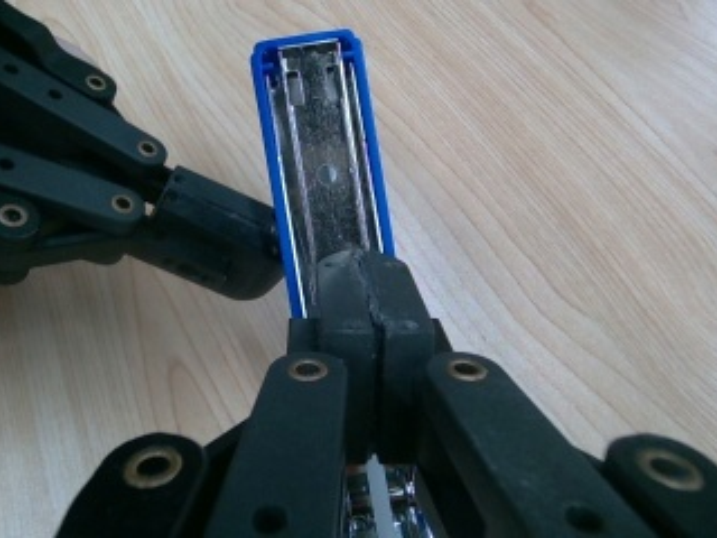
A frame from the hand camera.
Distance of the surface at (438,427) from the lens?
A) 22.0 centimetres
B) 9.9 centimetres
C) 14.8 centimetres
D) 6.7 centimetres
D)
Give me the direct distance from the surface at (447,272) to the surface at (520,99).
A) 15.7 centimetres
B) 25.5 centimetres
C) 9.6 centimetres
C)
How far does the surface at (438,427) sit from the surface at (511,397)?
1.0 centimetres.
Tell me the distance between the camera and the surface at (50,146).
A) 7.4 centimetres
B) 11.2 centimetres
B)
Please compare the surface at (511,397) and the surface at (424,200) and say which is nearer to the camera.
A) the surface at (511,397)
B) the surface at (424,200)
A)
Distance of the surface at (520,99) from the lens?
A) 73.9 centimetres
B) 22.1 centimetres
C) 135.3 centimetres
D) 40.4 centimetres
B)
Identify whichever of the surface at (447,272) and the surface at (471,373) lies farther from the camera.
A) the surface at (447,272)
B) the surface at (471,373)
A)
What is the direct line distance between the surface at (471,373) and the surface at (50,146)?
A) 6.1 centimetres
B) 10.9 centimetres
B)
